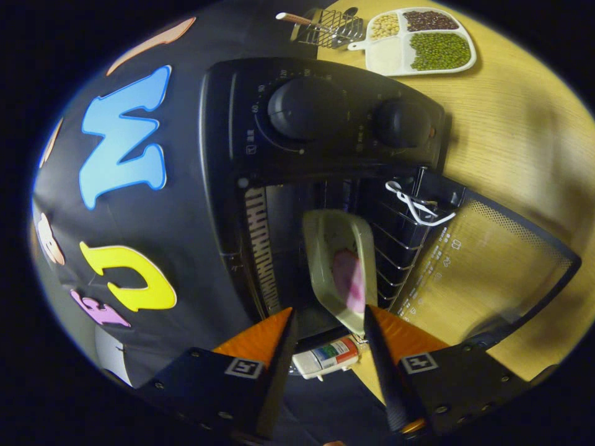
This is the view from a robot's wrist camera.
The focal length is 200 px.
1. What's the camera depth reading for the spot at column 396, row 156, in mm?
111
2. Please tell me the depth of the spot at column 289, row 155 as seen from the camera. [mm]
92
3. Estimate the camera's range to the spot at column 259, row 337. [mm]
97
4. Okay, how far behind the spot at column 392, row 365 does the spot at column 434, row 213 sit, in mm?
44
